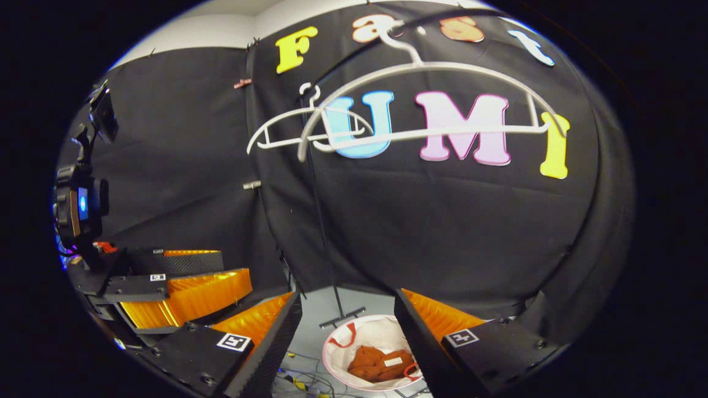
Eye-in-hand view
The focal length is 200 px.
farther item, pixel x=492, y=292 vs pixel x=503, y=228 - pixel x=492, y=292
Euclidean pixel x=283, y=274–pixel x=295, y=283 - 121 mm
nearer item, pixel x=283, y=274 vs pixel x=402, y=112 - pixel x=402, y=112
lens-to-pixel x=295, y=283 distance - 1263 mm
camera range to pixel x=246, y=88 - 807 mm
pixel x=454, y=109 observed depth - 561 mm
